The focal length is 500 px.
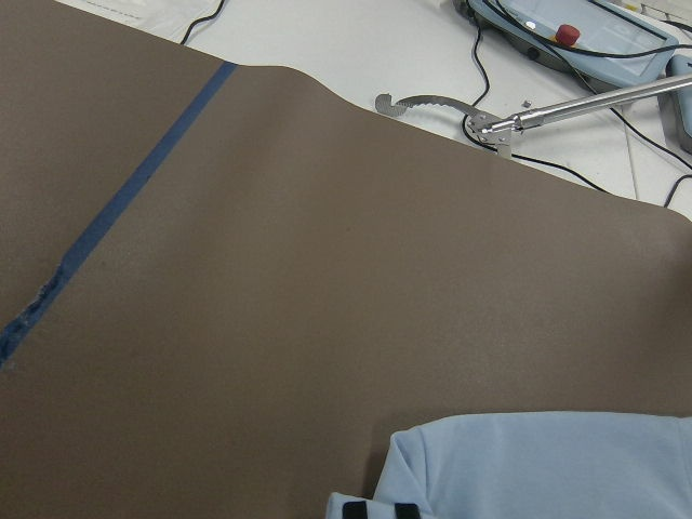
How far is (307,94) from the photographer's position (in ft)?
1.195

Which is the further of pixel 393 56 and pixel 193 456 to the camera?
pixel 393 56

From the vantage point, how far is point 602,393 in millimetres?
267

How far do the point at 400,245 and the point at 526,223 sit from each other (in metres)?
0.095

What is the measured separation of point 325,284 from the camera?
0.269 m

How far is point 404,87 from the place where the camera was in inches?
23.28

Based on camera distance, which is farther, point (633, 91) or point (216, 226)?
point (633, 91)

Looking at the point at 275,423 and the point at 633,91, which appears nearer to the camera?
the point at 275,423

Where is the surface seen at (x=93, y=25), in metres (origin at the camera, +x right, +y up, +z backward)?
(-0.181, 0.170, -0.359)

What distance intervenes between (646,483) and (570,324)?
8.7 centimetres

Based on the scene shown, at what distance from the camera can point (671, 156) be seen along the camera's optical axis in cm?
62.3

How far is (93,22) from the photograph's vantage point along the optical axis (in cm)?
36.0

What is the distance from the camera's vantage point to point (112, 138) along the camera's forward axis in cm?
29.8

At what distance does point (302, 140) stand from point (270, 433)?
0.194 m

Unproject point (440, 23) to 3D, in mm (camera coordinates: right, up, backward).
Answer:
(131, 335, -703)

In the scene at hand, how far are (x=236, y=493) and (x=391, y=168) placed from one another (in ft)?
0.722

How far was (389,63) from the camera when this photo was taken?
2.015ft

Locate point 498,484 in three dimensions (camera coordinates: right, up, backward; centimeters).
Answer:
(6.9, -10.0, -22.6)

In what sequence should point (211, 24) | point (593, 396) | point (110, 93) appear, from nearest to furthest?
point (593, 396) → point (110, 93) → point (211, 24)

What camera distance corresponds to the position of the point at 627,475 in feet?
0.793

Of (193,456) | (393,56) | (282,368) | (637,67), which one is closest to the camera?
(193,456)

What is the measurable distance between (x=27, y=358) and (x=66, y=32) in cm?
24.8

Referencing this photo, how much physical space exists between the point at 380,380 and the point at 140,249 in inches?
5.44
